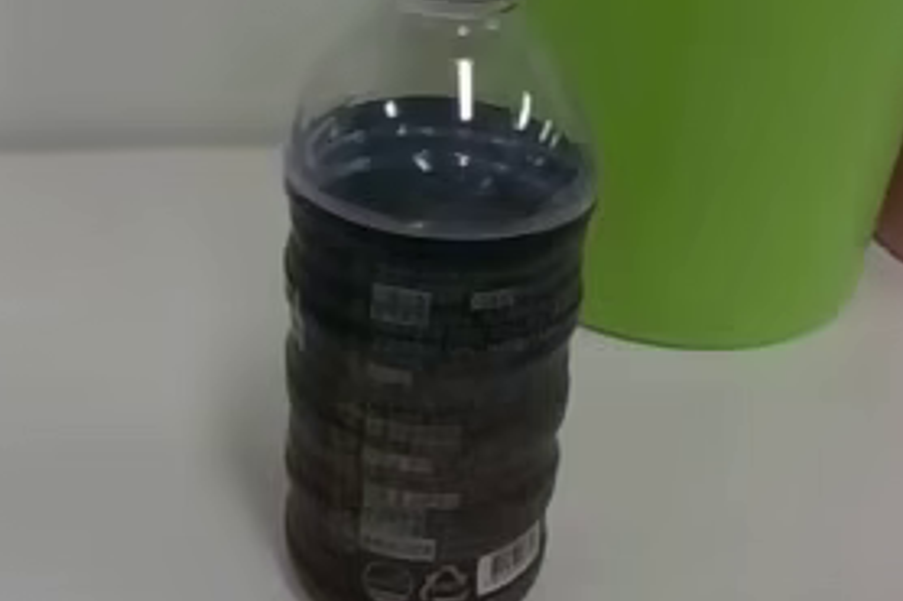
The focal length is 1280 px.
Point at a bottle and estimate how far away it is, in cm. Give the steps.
Position in the image: (436, 310)
Edges: (287, 245), (586, 245)
Apparent span = 586 − 287 = 299 px
Real span ≈ 6.5 cm
Distance from the camera = focal length × real span ÷ apparent span = 1280 × 6.5 ÷ 299 = 27.8 cm
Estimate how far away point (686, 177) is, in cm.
41.0
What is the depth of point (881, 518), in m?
0.379
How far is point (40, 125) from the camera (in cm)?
54.4
